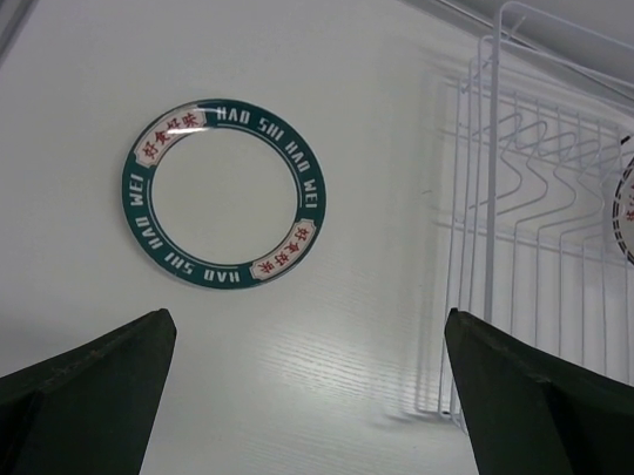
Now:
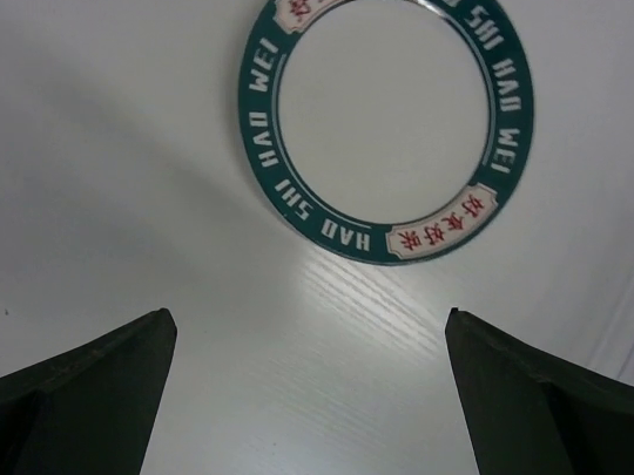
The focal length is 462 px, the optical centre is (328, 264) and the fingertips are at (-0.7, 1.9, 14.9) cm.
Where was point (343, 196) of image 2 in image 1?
[214, 252]
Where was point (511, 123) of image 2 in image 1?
[308, 177]
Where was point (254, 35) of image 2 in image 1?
[125, 174]
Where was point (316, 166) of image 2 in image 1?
[191, 240]
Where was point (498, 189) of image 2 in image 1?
[314, 218]
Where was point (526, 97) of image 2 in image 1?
[311, 159]
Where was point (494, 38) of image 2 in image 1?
[278, 132]
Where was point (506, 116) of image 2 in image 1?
[304, 174]
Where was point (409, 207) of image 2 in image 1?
[260, 246]
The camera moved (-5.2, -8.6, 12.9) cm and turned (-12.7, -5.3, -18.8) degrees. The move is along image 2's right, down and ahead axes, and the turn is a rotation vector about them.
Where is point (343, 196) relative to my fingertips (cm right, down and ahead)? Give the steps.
Same point in image 1: (214, 252)
Lens distortion: small
Corrected for the turn = (214, 252) rotated by (12.7, 5.3, 18.8) degrees = (281, 120)
Parallax in y = 120 - 196 = -76 px
Pixels from centre = 120 - 264 = -144 px
Depth = (focal length * move down - pixels from centre * move ahead) / parallax = (462 * (-8.6) - (-144) * 12.9) / (-76) = (-3973.2 - (-1857.6)) / (-76) = -2115.6 / (-76) = 27.8 cm
Right of the camera = (x - centre x) * depth / focal length = (343 - 328) * 27.8 / 462 = 0.9 cm
Down from the camera = (y - centre y) * depth / focal length = (196 - 264) * 27.8 / 462 = -4.1 cm
Offset = (right, down, depth) - fingertips = (0.9, -4.1, 27.8) - (-0.7, 1.9, 14.9) = (1.6, -6.0, 12.9) cm
Is that point where the fingertips would close? no
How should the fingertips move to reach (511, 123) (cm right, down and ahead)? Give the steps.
Same point in image 1: (308, 177)
Lens distortion: small
Corrected for the turn = (308, 177) rotated by (12.7, 5.3, 18.8) degrees = (399, 71)
Parallax in x = 399 - 511 = -112 px
Pixels from centre = 399 - 328 = 71 px
Depth = (focal length * move right - pixels from centre * move ahead) / parallax = (462 * (-5.2) - 71 * 12.9) / (-112) = (-2402.4 - 915.9) / (-112) = -3318.3 / (-112) = 29.6 cm
Right of the camera = (x - centre x) * depth / focal length = (511 - 328) * 29.6 / 462 = 11.7 cm
Down from the camera = (y - centre y) * depth / focal length = (123 - 264) * 29.6 / 462 = -9.0 cm
Offset = (right, down, depth) - fingertips = (11.7, -9.0, 29.6) - (-0.7, 1.9, 14.9) = (12.4, -10.9, 14.7) cm
Is that point where the fingertips would close? no
